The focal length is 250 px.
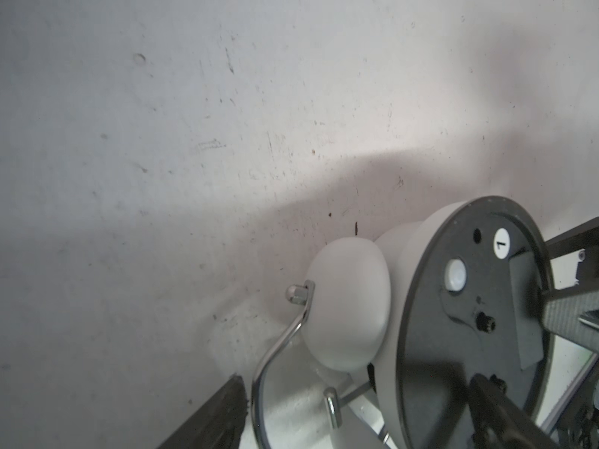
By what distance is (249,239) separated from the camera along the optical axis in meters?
0.112

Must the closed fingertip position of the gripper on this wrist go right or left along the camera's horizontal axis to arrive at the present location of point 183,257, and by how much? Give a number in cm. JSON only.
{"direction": "left", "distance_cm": 5.7}

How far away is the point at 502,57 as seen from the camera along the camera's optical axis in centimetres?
20.3

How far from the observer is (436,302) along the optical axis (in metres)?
0.082

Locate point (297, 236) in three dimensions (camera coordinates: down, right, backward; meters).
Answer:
(0.006, 0.000, -0.120)

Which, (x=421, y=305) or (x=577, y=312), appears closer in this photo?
(x=421, y=305)

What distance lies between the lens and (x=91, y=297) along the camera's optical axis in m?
0.092

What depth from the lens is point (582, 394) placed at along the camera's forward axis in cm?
23.3

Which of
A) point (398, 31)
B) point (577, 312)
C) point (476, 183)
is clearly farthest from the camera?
point (476, 183)

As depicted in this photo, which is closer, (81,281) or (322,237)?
(81,281)

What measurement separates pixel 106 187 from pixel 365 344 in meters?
0.100

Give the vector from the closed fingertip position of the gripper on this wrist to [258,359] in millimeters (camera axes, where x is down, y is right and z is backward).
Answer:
(1, -30, -18)

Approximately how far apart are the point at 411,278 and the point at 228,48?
0.113 meters

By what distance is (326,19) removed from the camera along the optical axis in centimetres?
13.3

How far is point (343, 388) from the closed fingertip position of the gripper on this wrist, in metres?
0.042

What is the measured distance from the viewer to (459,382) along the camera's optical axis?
8.6 cm

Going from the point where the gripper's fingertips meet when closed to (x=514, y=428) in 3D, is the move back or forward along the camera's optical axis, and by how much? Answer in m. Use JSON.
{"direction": "back", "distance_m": 0.036}

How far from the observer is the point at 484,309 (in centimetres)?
9.3

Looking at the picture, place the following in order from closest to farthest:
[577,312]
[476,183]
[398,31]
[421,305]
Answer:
1. [421,305]
2. [577,312]
3. [398,31]
4. [476,183]

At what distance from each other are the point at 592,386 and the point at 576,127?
287 millimetres

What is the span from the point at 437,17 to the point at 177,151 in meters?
0.191

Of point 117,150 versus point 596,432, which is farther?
point 596,432

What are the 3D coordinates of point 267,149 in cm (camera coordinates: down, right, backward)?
(-3.1, -1.3, -11.7)

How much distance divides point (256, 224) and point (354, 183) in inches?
2.24

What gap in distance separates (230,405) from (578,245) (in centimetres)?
21.9

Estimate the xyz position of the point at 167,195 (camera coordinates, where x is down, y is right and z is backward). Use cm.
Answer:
(-1.0, -4.8, -10.1)

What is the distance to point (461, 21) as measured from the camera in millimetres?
180
